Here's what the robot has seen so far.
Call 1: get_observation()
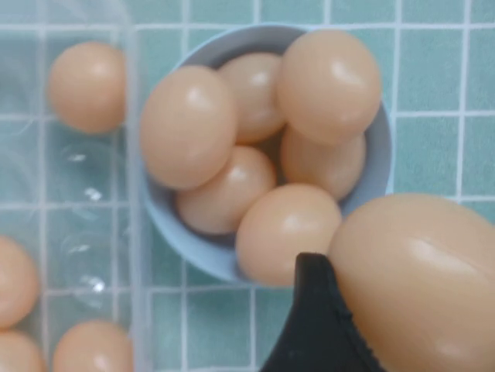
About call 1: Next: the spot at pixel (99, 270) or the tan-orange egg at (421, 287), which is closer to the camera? The tan-orange egg at (421, 287).
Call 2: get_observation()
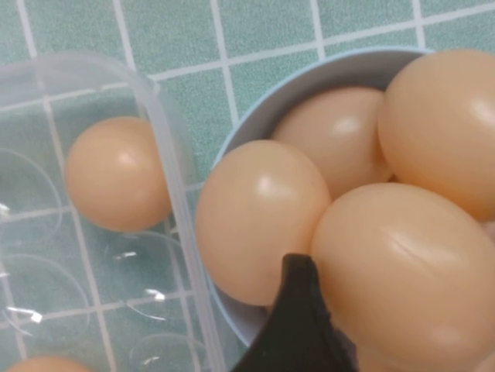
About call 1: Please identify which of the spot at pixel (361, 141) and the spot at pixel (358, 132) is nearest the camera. Should be the spot at pixel (358, 132).
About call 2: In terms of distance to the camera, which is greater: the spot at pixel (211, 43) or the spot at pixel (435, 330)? The farther one is the spot at pixel (211, 43).
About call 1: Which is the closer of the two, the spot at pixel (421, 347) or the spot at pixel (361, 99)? The spot at pixel (421, 347) is closer.
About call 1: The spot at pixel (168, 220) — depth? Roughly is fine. Somewhere near 236 millimetres.
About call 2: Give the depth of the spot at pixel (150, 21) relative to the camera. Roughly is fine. Close to 213 millimetres.
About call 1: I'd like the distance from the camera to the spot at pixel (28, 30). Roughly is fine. About 270 millimetres.
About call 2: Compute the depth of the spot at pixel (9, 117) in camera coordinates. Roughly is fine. 222 millimetres, roughly.
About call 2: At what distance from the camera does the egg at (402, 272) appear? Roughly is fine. Maybe 113 millimetres.
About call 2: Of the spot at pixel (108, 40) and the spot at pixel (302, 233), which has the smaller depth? The spot at pixel (302, 233) is closer.
